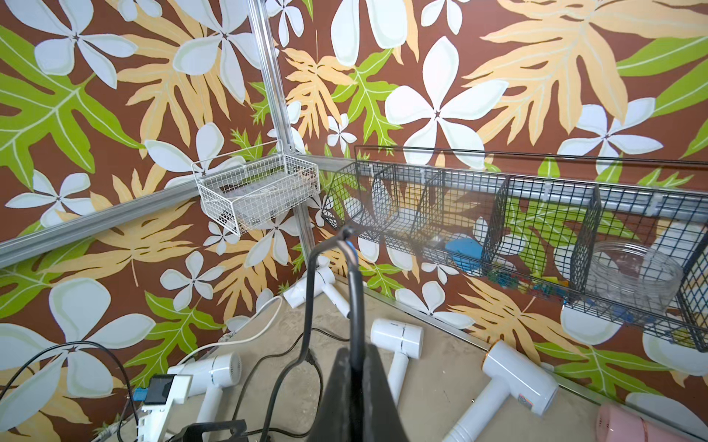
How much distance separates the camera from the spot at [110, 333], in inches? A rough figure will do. 21 inches.
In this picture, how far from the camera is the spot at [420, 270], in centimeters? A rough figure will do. 68 centimeters.
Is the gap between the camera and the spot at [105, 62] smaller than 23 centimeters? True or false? False.
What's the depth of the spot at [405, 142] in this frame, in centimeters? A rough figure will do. 54 centimeters.
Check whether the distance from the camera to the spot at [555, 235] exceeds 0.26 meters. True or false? True.
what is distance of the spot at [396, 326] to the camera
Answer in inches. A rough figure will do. 23 inches.
